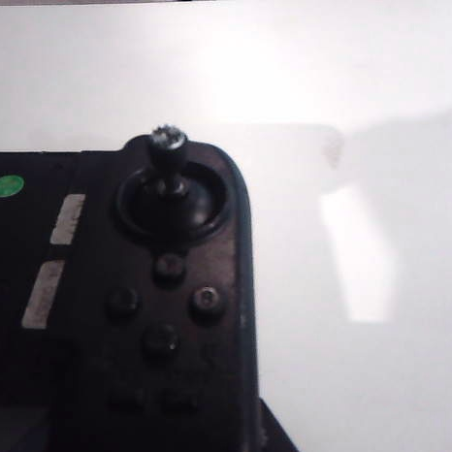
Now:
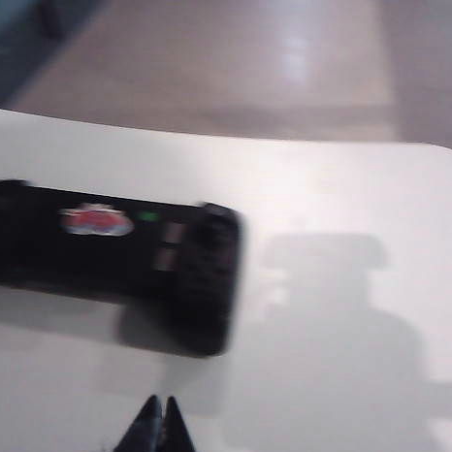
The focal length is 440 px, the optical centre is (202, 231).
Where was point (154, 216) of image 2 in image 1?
[12, 185]
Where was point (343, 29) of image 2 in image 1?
out of view
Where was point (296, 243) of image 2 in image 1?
[341, 195]
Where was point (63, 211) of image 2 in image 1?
out of view
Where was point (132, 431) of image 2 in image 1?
on the gripper
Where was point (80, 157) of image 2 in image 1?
out of view
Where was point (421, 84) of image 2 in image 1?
out of view
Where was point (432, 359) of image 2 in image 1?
out of view
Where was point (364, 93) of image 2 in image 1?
out of view
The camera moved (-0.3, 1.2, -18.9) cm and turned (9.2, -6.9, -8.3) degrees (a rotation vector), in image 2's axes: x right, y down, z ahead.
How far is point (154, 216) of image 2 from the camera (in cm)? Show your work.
Same point in image 1: (12, 185)
Lens distortion: small
Corrected for the turn = (12, 185) rotated by (-9.2, 6.9, 8.3) degrees = (76, 234)
Disparity in x = 76 − 154 = -78 px
Pixels from centre = 76 − 202 = -126 px
Depth = (focal length × move right − pixels from centre × move ahead) / disparity = (440 × (-0.3) − (-126) × (-18.9)) / (-78) = (-132 − 2381.4) / (-78) = -2513.4 / (-78) = 32.2 cm
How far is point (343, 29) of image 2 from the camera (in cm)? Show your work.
Same point in image 1: out of view, so can't triangulate
Depth by eye ≈ 227.5 cm
